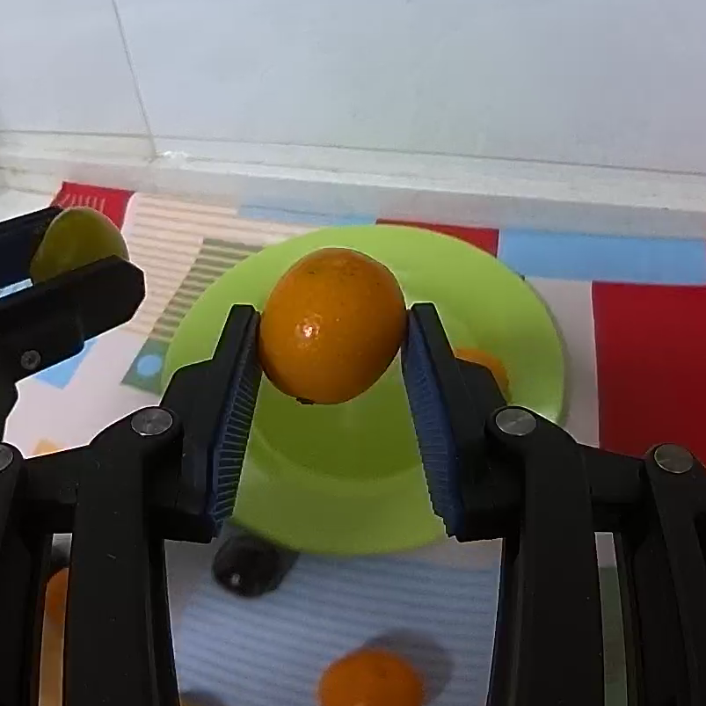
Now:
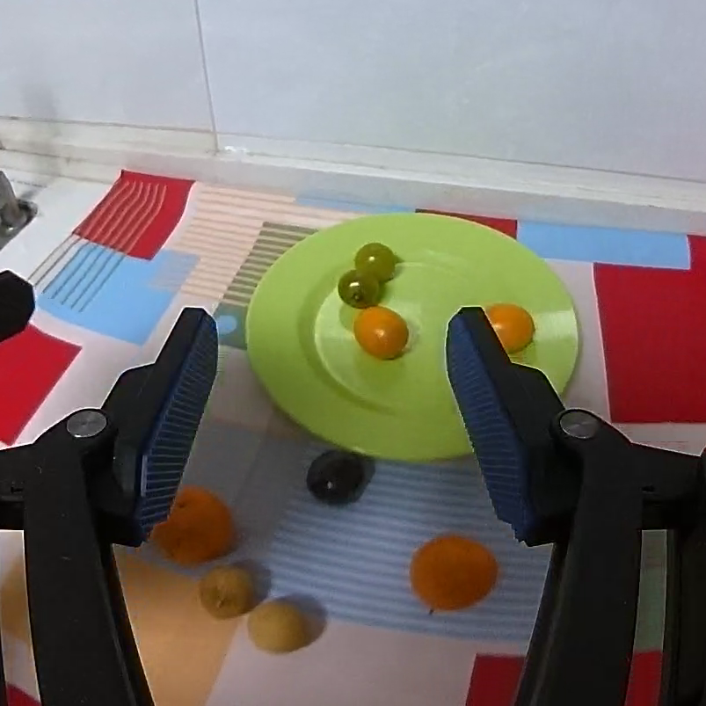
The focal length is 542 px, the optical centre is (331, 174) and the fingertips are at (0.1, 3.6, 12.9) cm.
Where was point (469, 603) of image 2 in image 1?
out of view
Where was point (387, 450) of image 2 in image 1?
[308, 538]
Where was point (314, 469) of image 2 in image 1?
[220, 558]
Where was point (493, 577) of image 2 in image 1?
[415, 703]
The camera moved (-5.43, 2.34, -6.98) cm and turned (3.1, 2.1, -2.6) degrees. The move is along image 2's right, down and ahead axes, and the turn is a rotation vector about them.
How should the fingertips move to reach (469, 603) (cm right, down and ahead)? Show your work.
Match in image 1: out of view, so can't triangulate
Estimated depth ≈ 17.9 cm
Right of the camera ≈ 6.2 cm
Down from the camera ≈ 19.1 cm
Offset = (right, down, depth) − fingertips = (6.2, 19.1, 17.9) − (0.1, 3.6, 12.9) = (6.1, 15.5, 5.0) cm
Between the fingers? no
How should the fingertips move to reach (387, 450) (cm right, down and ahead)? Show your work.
Match in image 1: (308, 538)
Lens distortion: too large to triangulate
Estimated depth ≈ 26.1 cm
Right of the camera ≈ 3.0 cm
Down from the camera ≈ 14.7 cm
Offset = (right, down, depth) − fingertips = (3.0, 14.7, 26.1) − (0.1, 3.6, 12.9) = (2.9, 11.1, 13.2) cm
Between the fingers? no
